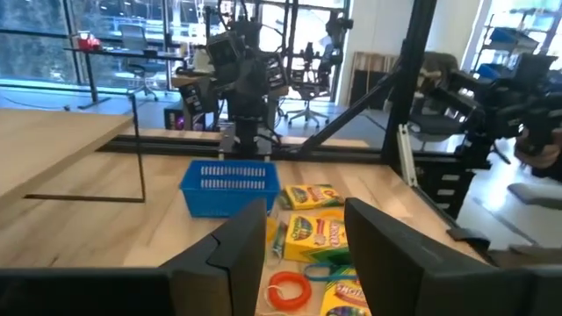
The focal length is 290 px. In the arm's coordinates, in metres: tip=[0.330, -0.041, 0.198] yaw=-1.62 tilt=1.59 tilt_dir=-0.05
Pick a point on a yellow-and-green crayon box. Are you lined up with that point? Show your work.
Yellow-and-green crayon box: at (314, 240)
Going straight down, the gripper lands: below the picture
Error right in the picture ≈ 0.045 m
Error up in the picture ≈ 0.229 m
Picture right, in the arm's axes = (cos(yaw), sin(yaw)) = (cos(-1.62), sin(-1.62)) = (-0.049, -0.999)
Picture up, in the arm's axes = (-sin(yaw), cos(yaw)) = (0.999, -0.049)
Move = error right · picture right + error up · picture up = 0.045 · (-0.049, -0.999) + 0.229 · (0.999, -0.049) = (0.227, -0.056) m
Goal = tip + move = (0.330, -0.041) + (0.227, -0.056) = (0.557, -0.097) m
Length of the move = √(0.227² + (-0.056)²) = 0.234 m
Lined up (within 0.02 m)? 0.234 ≥ 0.02, so no
